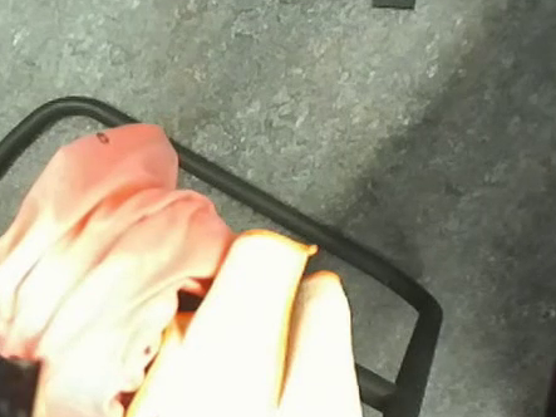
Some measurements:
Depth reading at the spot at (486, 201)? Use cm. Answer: 119.5 cm
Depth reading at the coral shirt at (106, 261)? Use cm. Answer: 54.3 cm
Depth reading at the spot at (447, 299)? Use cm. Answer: 121.4 cm
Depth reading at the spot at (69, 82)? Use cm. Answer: 121.2 cm
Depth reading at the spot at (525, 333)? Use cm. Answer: 121.4 cm
